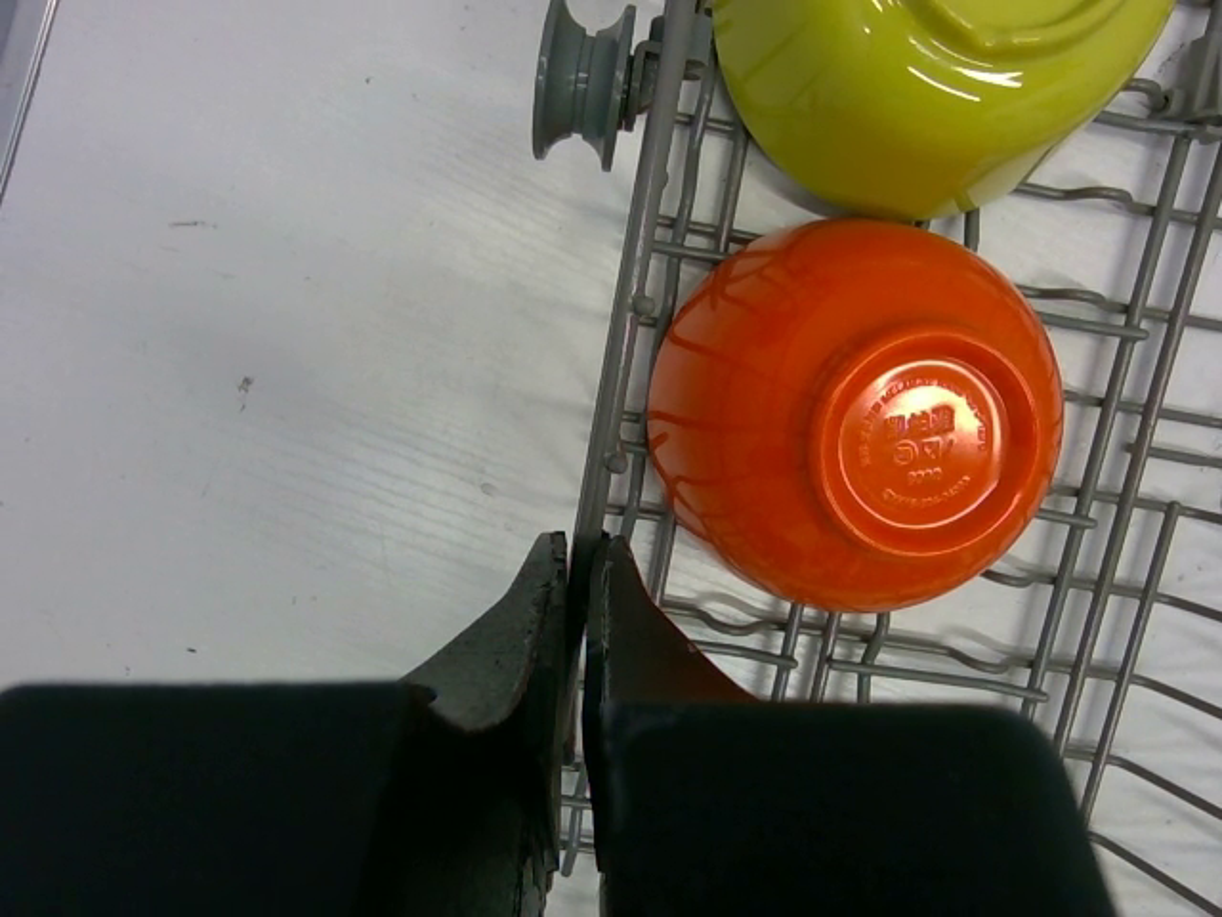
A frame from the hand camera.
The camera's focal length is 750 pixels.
What horizontal direction, left or right, takes the dish rack at (1096, 600) to the orange bowl at (854, 390) in this picture?
left
With respect to the camera, is the dish rack at (1096, 600) moved farther or closer when it's brought to the orange bowl at (854, 390)?
closer
Which direction in the image, down or up, should the dish rack at (1096, 600) be moved toward the orange bowl at (854, 390)?
up
For grasp planning: is the width of the orange bowl at (854, 390) more than 6.9 inches? True or false?
false
